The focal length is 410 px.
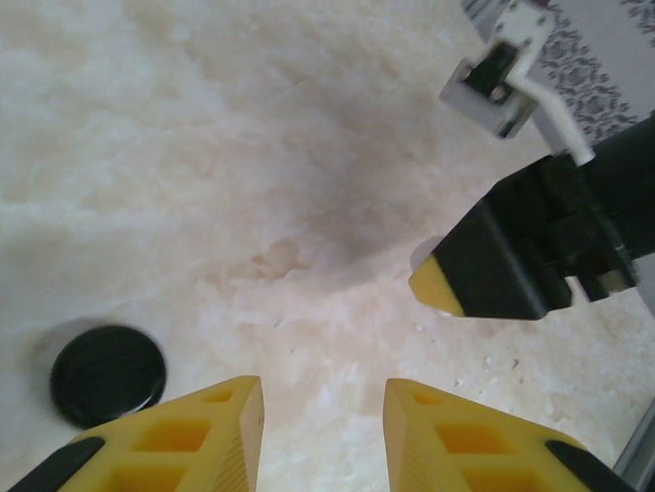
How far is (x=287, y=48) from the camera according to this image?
0.396 meters

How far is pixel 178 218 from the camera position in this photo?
0.253m

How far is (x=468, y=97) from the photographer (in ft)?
0.648

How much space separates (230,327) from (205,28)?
260mm

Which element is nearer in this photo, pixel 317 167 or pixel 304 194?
pixel 304 194

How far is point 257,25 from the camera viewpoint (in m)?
0.387

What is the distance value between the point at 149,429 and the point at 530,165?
0.174 metres

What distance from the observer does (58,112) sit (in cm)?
23.9

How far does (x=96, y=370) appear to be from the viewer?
0.178 metres

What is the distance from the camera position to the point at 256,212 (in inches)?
11.37

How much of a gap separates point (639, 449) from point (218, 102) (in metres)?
0.546

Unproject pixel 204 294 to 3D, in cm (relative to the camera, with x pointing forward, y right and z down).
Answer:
(24.1, -7.4, 2.9)

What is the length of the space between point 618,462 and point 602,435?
30 mm

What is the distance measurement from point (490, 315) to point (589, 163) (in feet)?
0.264

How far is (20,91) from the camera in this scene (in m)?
0.233

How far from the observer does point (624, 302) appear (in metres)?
0.574

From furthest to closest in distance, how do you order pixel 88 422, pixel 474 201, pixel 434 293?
pixel 474 201 → pixel 434 293 → pixel 88 422

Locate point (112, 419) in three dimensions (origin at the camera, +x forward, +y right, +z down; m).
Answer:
(0.175, -0.095, 0.076)

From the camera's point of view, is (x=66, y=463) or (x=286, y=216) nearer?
(x=66, y=463)

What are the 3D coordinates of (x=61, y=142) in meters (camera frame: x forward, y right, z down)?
(0.233, -0.156, -0.060)

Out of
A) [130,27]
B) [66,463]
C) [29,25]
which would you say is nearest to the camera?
[66,463]

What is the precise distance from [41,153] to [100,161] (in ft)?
0.097
